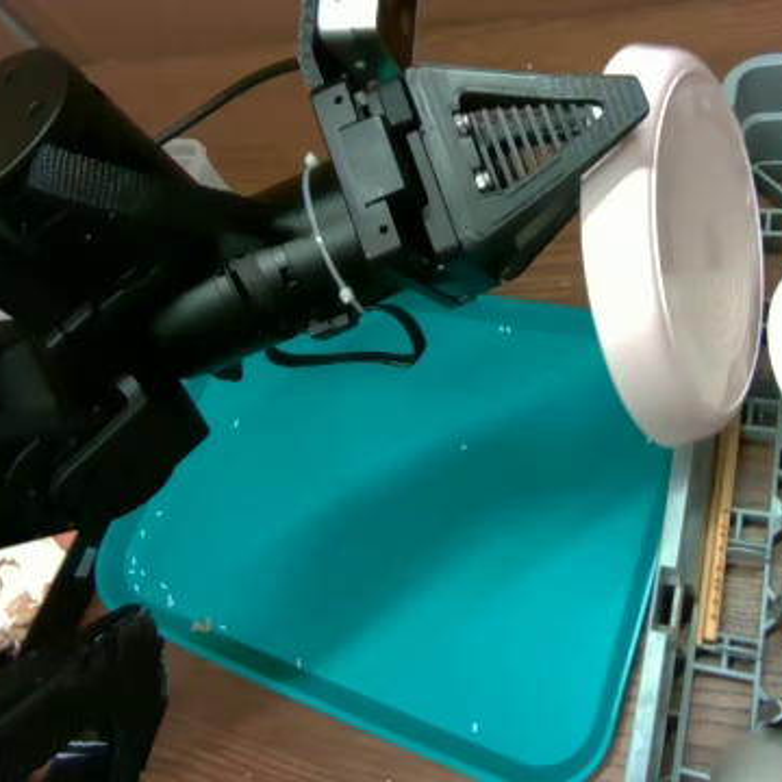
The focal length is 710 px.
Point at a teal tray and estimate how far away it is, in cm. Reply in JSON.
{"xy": [402, 524], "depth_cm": 48.7}
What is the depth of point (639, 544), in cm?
43.2
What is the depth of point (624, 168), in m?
0.245
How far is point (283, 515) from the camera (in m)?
0.520
